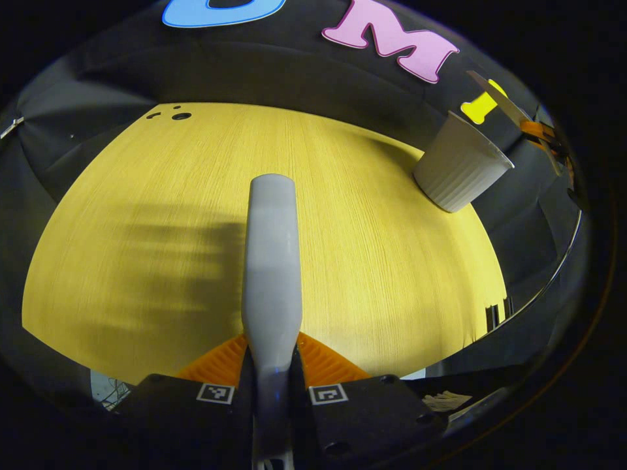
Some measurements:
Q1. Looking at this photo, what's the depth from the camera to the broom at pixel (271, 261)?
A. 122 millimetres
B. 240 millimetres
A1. A

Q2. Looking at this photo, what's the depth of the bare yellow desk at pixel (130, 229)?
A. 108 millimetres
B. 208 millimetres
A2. B

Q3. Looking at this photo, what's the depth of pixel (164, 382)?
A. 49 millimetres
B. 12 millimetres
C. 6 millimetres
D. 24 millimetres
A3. A

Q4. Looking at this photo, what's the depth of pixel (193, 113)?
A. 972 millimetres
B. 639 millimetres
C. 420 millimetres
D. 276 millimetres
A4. C

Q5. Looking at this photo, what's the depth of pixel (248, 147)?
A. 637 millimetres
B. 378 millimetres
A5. B

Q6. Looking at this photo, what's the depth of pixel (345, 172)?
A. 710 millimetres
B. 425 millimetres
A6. B

